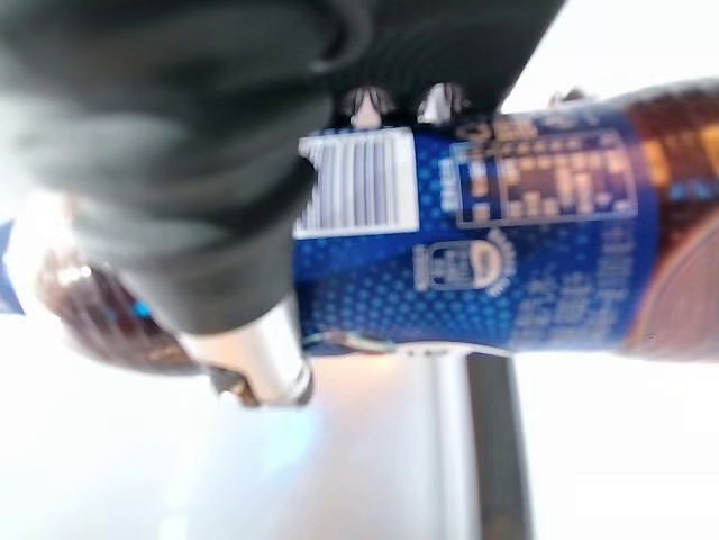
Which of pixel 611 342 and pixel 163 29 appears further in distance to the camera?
pixel 611 342

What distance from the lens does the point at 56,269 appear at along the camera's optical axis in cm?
8.9

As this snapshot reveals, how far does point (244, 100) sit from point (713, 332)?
10.7cm

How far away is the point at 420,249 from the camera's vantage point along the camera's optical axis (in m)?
0.084

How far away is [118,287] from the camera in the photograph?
0.088m

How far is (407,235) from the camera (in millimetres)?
84

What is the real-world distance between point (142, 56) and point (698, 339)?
0.120 m

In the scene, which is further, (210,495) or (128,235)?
(210,495)

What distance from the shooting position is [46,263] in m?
0.089

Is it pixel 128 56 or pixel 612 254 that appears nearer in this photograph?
pixel 128 56

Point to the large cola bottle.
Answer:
[494, 242]

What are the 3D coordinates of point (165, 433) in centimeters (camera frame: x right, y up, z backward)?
(-16.5, -13.6, -33.2)

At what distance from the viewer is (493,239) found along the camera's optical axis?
0.081 m

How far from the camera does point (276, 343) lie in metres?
0.081

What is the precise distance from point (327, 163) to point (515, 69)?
4.3 centimetres

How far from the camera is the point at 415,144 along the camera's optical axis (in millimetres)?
85

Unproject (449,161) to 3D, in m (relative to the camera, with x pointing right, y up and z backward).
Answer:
(0.025, 0.029, -0.083)
